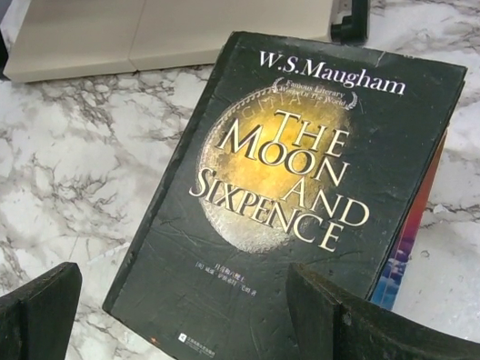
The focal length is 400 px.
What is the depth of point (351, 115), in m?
0.228
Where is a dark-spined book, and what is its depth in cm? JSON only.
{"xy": [293, 185], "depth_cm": 23.3}
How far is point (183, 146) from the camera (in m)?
0.274
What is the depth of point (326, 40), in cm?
36.1
